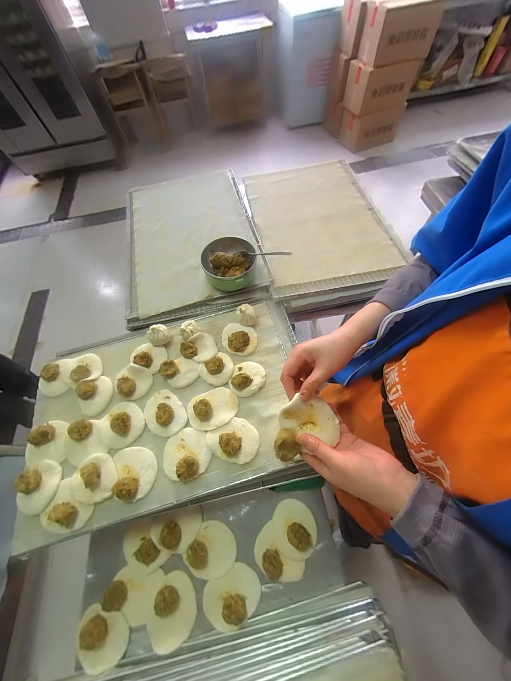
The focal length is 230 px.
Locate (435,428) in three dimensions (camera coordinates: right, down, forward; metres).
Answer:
(0.188, 0.092, 0.243)

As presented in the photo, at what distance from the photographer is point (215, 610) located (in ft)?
1.406

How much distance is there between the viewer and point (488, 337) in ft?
0.650

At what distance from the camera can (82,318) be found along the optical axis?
5.918 feet

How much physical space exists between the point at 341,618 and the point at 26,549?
0.559m

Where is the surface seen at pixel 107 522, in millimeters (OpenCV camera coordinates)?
(-271, 334, 430)

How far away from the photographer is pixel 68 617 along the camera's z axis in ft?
3.386

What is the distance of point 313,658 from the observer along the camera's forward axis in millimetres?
338

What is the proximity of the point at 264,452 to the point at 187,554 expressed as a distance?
0.246 metres

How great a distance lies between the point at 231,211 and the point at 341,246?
390mm

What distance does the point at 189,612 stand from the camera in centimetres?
42.9

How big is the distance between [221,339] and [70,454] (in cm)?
39.7

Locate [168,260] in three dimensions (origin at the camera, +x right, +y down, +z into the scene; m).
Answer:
(-0.268, -0.248, 0.721)

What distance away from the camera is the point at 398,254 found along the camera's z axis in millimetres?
676

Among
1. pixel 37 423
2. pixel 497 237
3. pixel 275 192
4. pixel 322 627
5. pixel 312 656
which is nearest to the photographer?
pixel 497 237

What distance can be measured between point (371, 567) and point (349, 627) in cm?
95.5

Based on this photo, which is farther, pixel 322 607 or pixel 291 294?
pixel 291 294

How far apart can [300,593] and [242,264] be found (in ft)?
2.360

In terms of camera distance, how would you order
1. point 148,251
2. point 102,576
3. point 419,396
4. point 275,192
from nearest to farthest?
1. point 419,396
2. point 102,576
3. point 148,251
4. point 275,192

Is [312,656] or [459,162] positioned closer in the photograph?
[312,656]

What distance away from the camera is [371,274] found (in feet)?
2.118

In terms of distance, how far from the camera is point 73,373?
54.7cm

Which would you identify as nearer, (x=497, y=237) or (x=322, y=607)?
(x=497, y=237)
